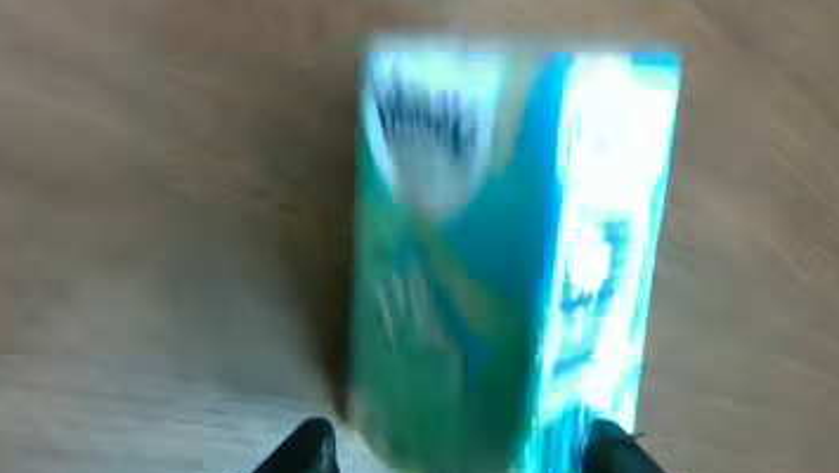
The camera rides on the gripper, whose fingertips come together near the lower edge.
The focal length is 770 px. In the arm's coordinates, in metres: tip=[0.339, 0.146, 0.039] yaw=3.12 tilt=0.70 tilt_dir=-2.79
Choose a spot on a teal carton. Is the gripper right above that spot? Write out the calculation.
Teal carton: pixel (516, 294)
Where the gripper would land: (459, 454)
Gap right in the picture ≈ 0.006 m
Gap up in the picture ≈ 0.021 m
Picture right, in the arm's axes = (cos(yaw), sin(yaw)) = (cos(3.12), sin(3.12)) = (-1.000, 0.022)
Picture up, in the arm's axes = (-sin(yaw), cos(yaw)) = (-0.022, -1.000)
Move = gap right × picture right + gap up × picture up = 0.006 × (-1.000, 0.022) + 0.021 × (-0.022, -1.000) = (-0.006, -0.021) m
Target = tip + move = (0.339, 0.146) + (-0.006, -0.021) = (0.333, 0.125) m
Length of the move = √((-0.006)² + (-0.021)²) = 0.022 m
Lined up (within 0.02 m)? 0.022 ≥ 0.02, so no
